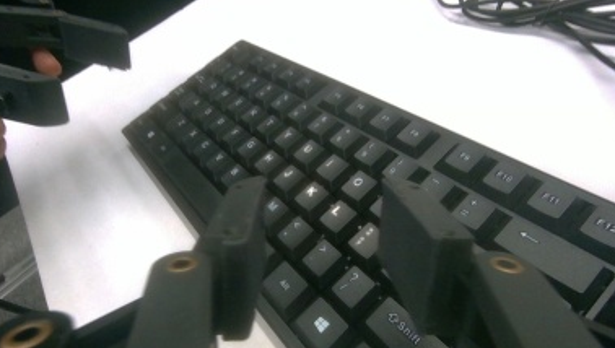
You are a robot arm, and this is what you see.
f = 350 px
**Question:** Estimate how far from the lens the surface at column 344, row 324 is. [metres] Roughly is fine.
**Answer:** 0.14 m

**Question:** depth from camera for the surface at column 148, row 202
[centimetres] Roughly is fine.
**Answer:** 24 cm

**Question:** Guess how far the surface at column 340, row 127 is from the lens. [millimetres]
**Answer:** 205 mm

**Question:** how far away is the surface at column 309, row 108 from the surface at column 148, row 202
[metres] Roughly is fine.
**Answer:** 0.13 m

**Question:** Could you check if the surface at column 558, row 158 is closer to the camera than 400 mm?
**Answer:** Yes

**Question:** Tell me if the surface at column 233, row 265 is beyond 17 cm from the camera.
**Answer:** No

